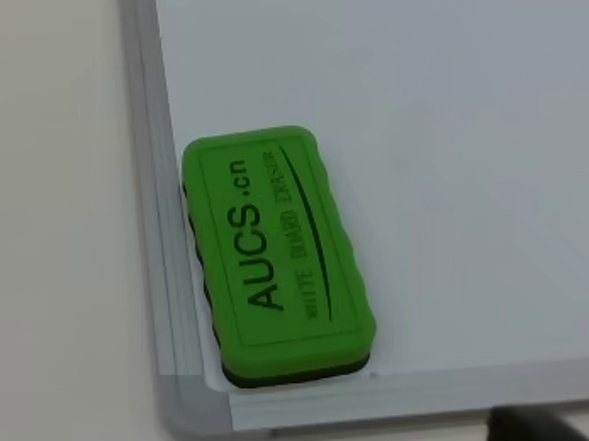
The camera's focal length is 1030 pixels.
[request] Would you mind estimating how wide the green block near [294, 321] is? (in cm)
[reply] 5.8 cm
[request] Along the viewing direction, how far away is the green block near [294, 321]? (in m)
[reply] 0.386 m
